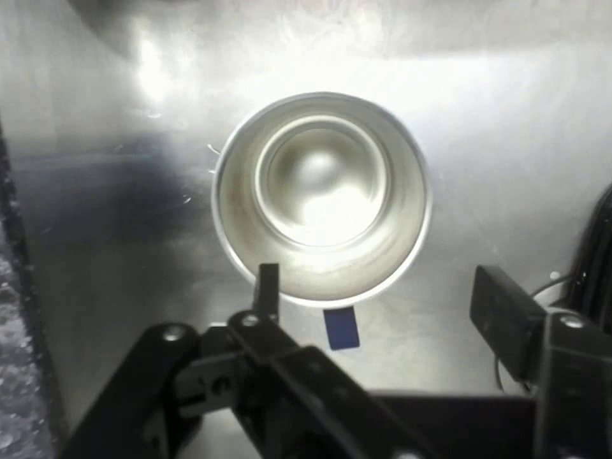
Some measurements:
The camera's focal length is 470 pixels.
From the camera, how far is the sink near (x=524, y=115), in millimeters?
266 mm
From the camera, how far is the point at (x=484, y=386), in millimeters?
298 mm
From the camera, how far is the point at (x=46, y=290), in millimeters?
188 mm
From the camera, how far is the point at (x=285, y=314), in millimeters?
294 mm
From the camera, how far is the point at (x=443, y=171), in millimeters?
274 mm
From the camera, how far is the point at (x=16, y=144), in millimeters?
176 mm
